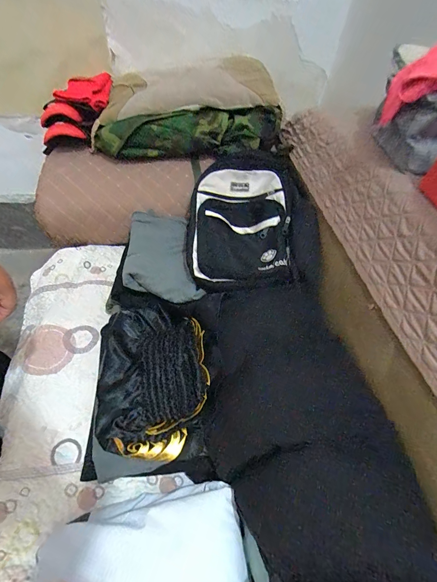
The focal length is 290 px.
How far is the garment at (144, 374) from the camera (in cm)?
58.2
